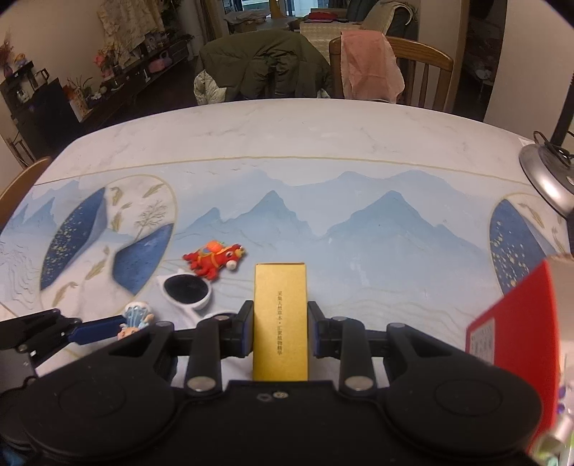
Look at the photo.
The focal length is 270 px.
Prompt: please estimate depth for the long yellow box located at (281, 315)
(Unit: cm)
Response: 13.1

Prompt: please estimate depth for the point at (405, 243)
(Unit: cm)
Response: 23.7

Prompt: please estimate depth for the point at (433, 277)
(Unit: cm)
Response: 21.3

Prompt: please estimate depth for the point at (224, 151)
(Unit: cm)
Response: 35.6

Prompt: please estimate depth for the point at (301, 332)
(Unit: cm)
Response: 12.7

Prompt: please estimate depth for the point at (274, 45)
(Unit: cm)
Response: 84.0

